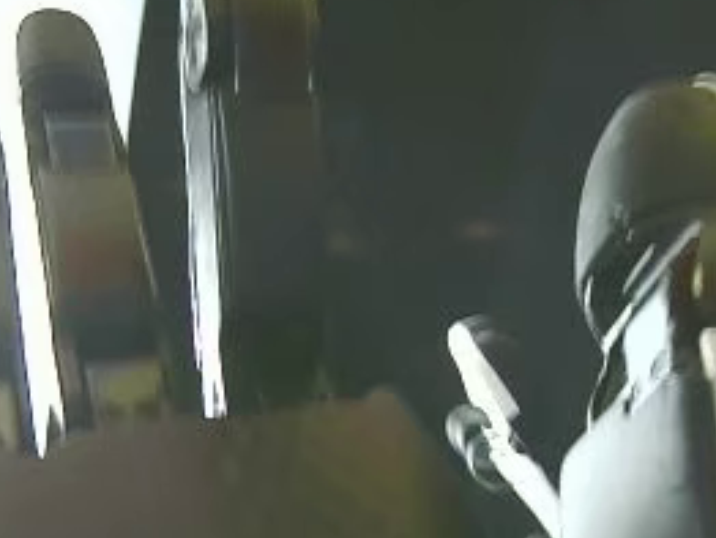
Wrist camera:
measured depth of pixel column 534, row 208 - 64.4 centimetres.
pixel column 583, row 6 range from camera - 63.3 centimetres.
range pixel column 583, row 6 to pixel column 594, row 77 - 5.0 centimetres.
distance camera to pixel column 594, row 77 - 63.4 centimetres.
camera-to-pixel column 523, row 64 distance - 64.4 centimetres.
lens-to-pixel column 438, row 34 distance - 64.9 centimetres.
